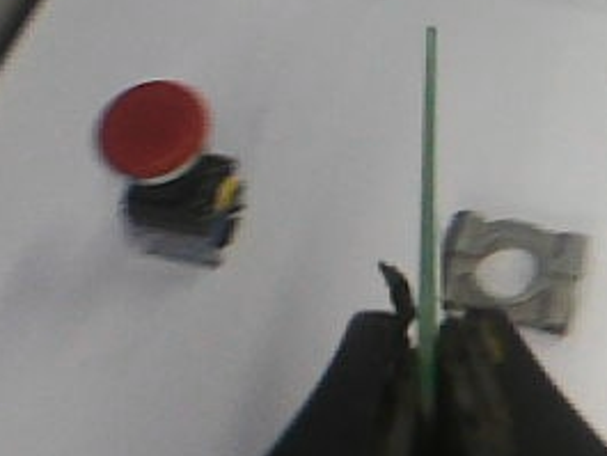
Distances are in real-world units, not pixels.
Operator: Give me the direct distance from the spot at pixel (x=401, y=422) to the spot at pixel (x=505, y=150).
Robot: Approximately 36 centimetres.
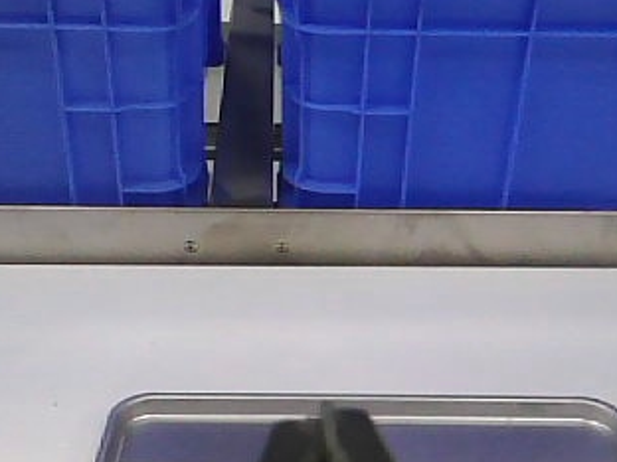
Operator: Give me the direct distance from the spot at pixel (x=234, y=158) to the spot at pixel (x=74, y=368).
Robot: Approximately 21 centimetres.
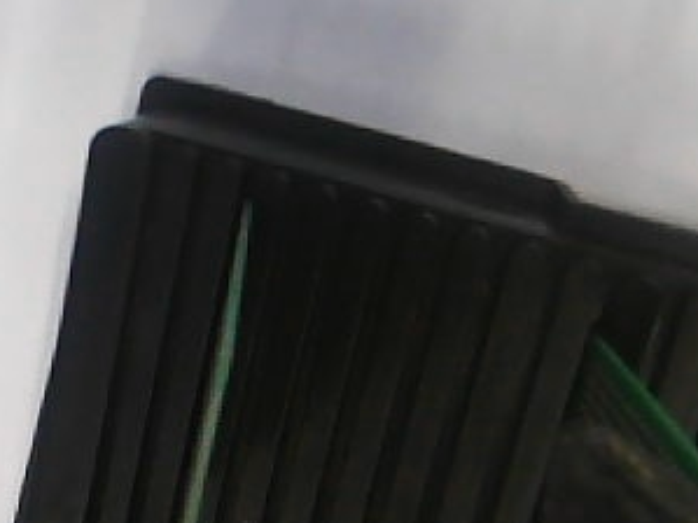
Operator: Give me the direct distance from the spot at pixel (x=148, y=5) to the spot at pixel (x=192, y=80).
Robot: Approximately 2 centimetres.
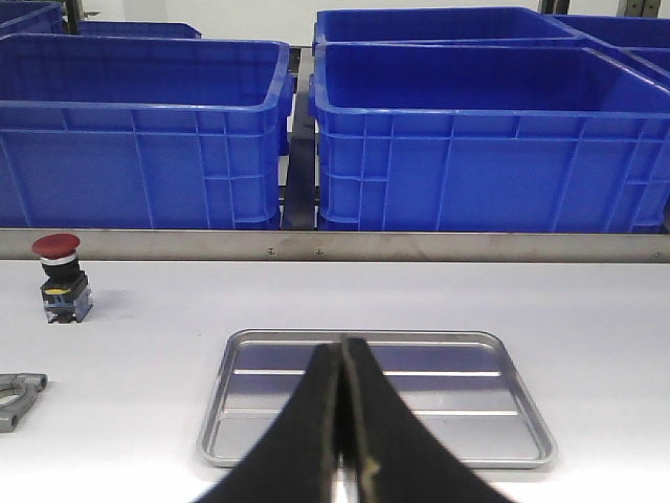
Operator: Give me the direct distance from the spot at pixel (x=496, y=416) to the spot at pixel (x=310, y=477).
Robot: Approximately 35 centimetres.
